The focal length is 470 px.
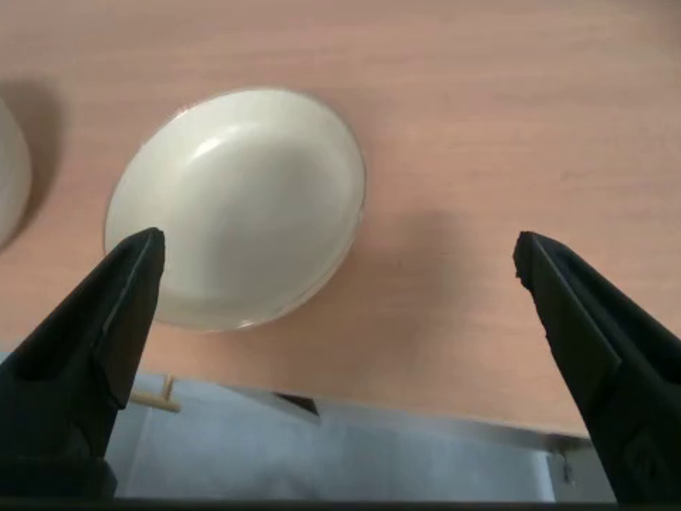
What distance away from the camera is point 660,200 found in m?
0.233

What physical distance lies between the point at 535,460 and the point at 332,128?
0.830 m

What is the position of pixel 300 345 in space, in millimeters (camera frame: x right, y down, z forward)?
(-20, 44, 226)

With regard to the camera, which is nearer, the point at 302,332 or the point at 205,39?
the point at 302,332

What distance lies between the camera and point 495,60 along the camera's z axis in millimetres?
292

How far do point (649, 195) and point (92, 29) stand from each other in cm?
42.4

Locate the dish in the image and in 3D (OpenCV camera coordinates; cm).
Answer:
[231,206], at (-6.4, -2.9, 27.0)

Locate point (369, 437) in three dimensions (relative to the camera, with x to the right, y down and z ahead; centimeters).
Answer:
(5.7, 36.6, 94.2)

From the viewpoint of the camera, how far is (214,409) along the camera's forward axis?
102.6 centimetres

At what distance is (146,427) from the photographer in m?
1.038

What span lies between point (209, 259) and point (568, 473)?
24.37 inches

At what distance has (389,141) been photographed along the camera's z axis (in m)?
0.275

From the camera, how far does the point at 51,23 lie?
401mm

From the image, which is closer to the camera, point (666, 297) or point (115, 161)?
point (666, 297)

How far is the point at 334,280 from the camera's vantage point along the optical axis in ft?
0.786

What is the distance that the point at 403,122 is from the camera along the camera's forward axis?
0.918ft

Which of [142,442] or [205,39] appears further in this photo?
[142,442]

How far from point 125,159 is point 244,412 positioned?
820 millimetres
